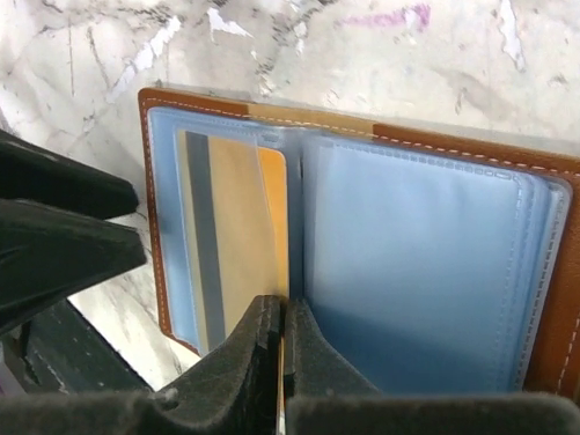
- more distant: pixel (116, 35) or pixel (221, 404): pixel (116, 35)
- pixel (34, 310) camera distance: 6.5 in
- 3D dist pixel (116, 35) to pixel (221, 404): 6.7 in
